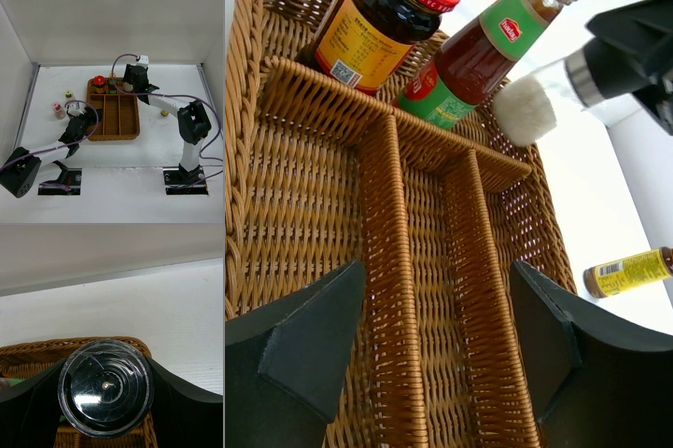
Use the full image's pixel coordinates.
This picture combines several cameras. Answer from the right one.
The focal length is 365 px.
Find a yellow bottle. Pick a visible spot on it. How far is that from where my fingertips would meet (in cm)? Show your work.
Where the fingertips would meet: at (435, 269), depth: about 14.9 cm
Yellow bottle: at (641, 267), depth: about 43.8 cm
Forward = object depth - fingertip depth = 43.8 - 14.9 = 28.9 cm
Right of the fingertips: about 24.0 cm
Down from the fingertips: about 3.0 cm
Straight-line distance = sqrt(forward^2 + right^2 + down^2) = sqrt(28.9^2 + 24.0^2 + 3.0^2) = 37.7 cm
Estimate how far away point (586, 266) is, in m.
0.508
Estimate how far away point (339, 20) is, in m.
0.228
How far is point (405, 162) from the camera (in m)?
0.325
